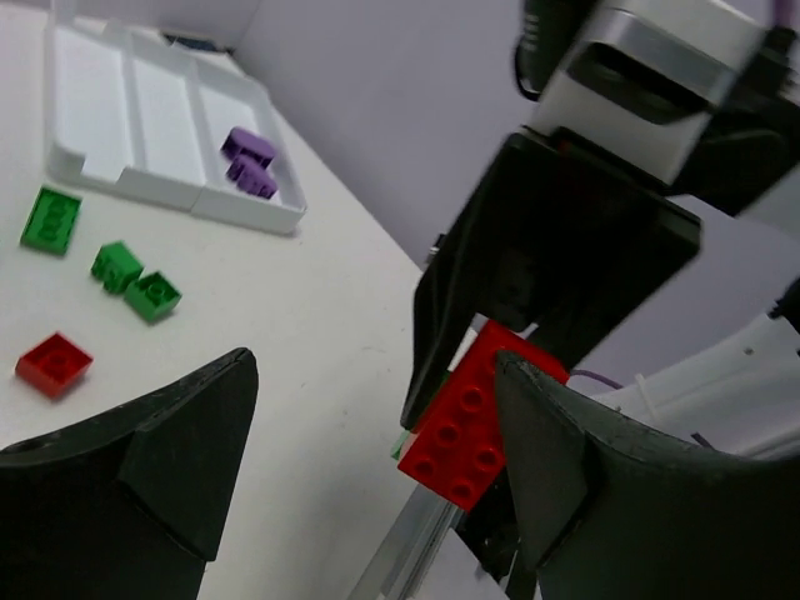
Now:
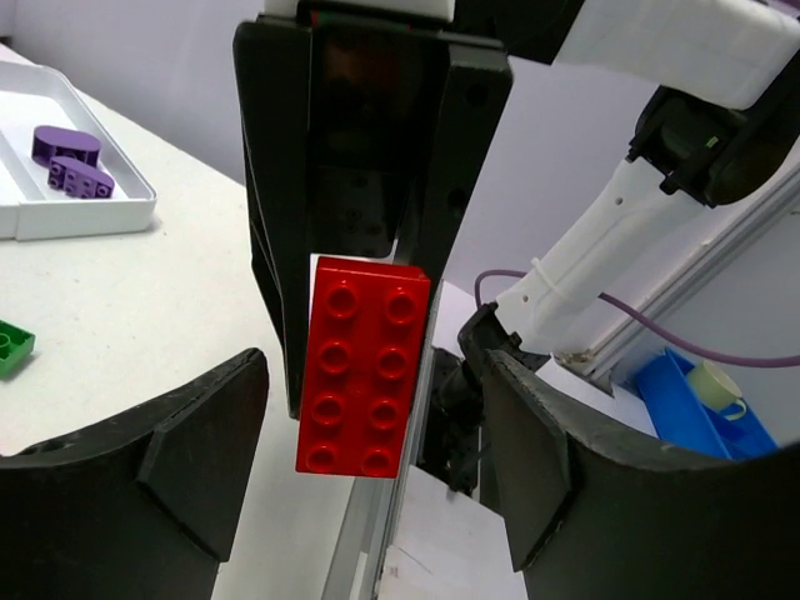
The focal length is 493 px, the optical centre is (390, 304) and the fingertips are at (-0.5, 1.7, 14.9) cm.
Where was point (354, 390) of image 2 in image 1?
[472, 430]
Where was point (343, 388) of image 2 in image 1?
[465, 424]
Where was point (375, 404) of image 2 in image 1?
[483, 448]
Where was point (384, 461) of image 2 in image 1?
[467, 494]
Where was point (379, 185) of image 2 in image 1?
[536, 274]
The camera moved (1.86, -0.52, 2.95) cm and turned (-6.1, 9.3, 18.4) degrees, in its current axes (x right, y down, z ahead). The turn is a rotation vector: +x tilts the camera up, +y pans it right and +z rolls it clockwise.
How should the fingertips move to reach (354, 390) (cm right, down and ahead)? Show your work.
Same point in image 1: (472, 430)
Lens distortion: small
With the camera's turn undone = (472, 430) rotated by (6.1, -9.3, -18.4) degrees = (418, 356)
Shift in x = 418 - 354 = 64 px
Pixels from centre = 418 - 390 = 28 px
Depth = (focal length × move right - pixels from centre × move ahead) / shift = (493 × 1.86 - 28 × 2.95) / 64 = (916.98 - 82.6) / 64 = 834.38 / 64 = 13.0 cm
Right of the camera = (x - centre x) × depth / focal length = (354 - 390) × 13.0 / 493 = -0.9 cm
Down from the camera = (y - centre y) × depth / focal length = (390 - 304) × 13.0 / 493 = 2.3 cm
Offset = (right, down, depth) - fingertips = (-0.9, 2.3, 13.0) - (-0.5, 1.7, 14.9) = (-0.4, 0.6, -1.9) cm
Between the fingers? maybe
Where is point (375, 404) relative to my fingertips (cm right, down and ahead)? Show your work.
Same point in image 1: (483, 448)
Lens distortion: small
With the camera's turn undone = (483, 448) rotated by (6.1, -9.3, -18.4) degrees = (433, 368)
Shift in x = 433 - 375 = 58 px
Pixels from centre = 433 - 390 = 43 px
Depth = (focal length × move right - pixels from centre × move ahead) / shift = (493 × 1.86 - 43 × 2.95) / 58 = (916.98 - 126.85) / 58 = 790.13 / 58 = 13.6 cm
Right of the camera = (x - centre x) × depth / focal length = (375 - 390) × 13.6 / 493 = -0.4 cm
Down from the camera = (y - centre y) × depth / focal length = (404 - 304) × 13.6 / 493 = 2.8 cm
Offset = (right, down, depth) - fingertips = (-0.4, 2.8, 13.6) - (-0.5, 1.7, 14.9) = (0.1, 1.1, -1.3) cm
Between the fingers? yes
